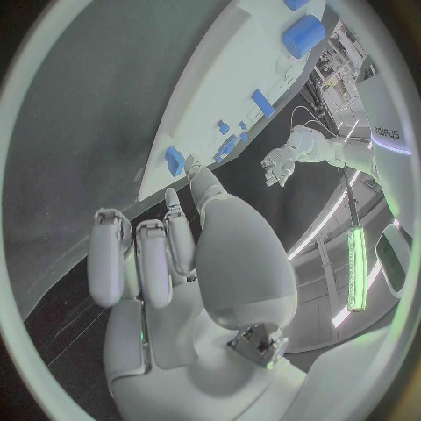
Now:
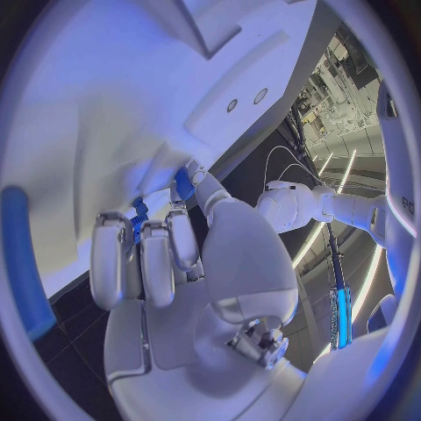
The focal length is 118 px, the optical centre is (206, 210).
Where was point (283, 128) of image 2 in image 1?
[305, 91]
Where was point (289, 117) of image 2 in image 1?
[309, 82]
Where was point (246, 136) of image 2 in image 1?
[279, 98]
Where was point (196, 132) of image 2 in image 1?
[268, 95]
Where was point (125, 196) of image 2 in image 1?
[241, 116]
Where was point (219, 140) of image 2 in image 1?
[270, 100]
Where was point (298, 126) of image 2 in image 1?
[316, 91]
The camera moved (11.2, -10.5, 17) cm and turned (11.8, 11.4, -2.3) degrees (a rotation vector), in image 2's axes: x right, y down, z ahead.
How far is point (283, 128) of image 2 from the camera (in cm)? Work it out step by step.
Same point in image 1: (305, 91)
Lens distortion: too large to triangulate
Estimated depth ≈ 54.1 cm
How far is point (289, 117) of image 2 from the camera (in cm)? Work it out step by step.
Same point in image 1: (309, 82)
Lens distortion: too large to triangulate
Estimated depth ≈ 52.3 cm
